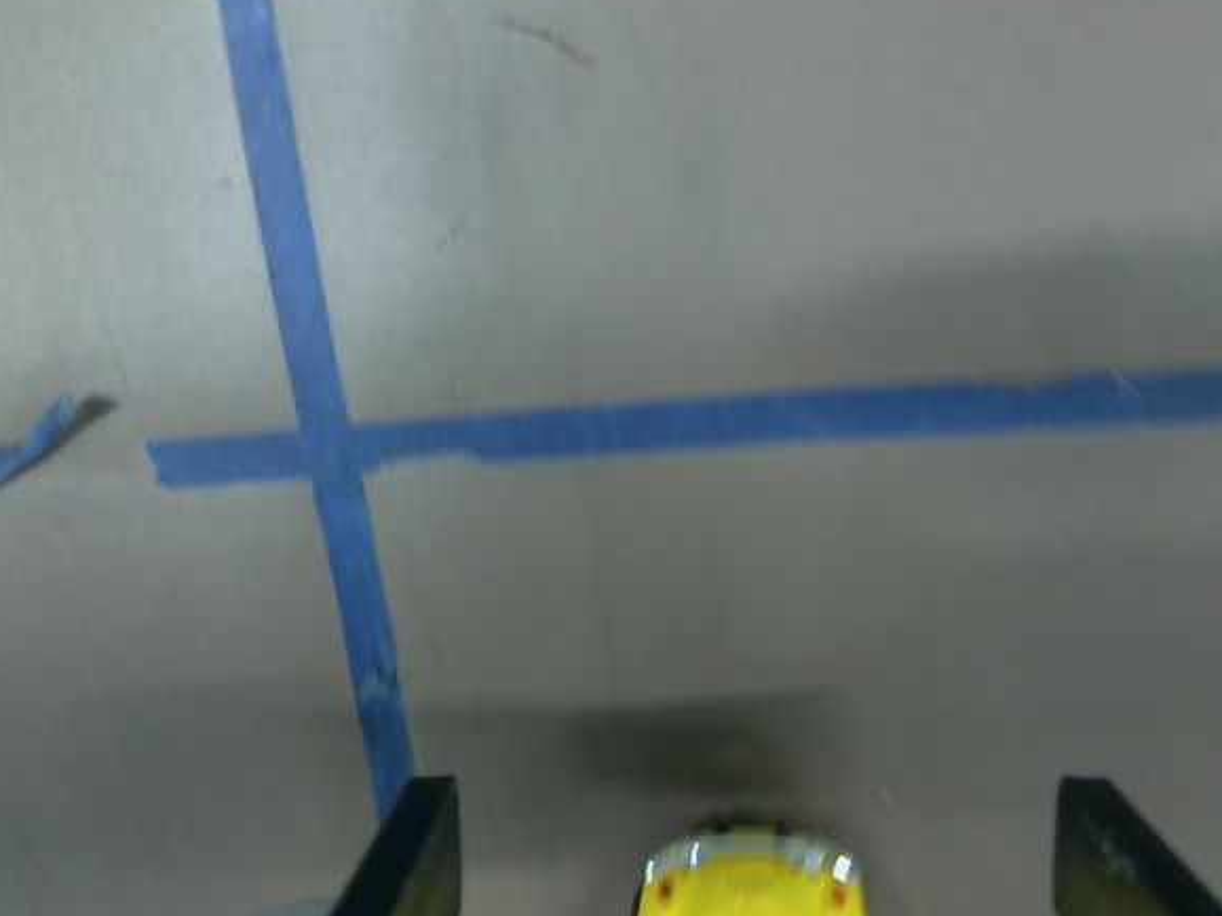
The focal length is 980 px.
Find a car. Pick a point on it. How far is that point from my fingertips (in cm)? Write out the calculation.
Where the fingertips would meet: pixel (748, 801), depth ≈ 16.0 cm
Car: pixel (739, 889), depth ≈ 18.2 cm
Ahead = object depth - fingertip depth = 18.2 - 16.0 = 2.2 cm
Right of the fingertips ≈ 0.0 cm
Down from the fingertips ≈ 2.4 cm
Distance = √(ahead² + right² + down²) = √(2.2² + 0.0² + 2.4²) = 3.3 cm
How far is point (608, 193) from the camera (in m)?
0.183
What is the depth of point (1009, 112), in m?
0.174
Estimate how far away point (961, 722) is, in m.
0.200
